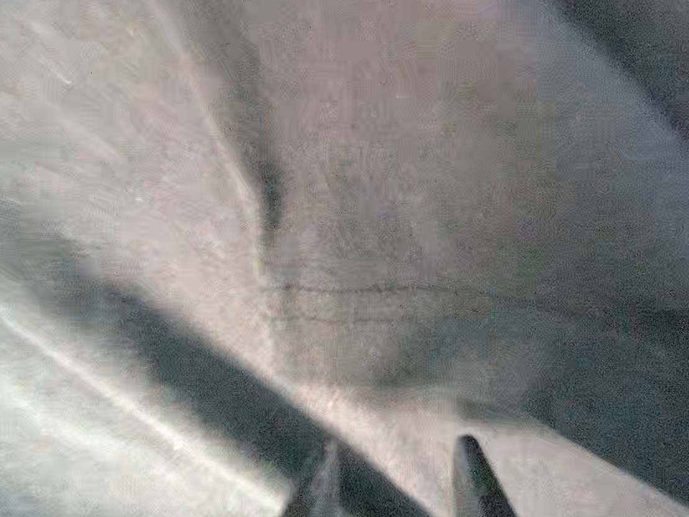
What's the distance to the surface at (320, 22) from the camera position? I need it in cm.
7.9 cm
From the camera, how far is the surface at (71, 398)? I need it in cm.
12.4 cm
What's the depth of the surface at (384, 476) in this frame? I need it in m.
0.110 m
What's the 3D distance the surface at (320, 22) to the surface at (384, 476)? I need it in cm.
10.1 cm
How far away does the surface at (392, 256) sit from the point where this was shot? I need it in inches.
3.6 in
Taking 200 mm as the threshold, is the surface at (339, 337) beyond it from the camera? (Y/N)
N
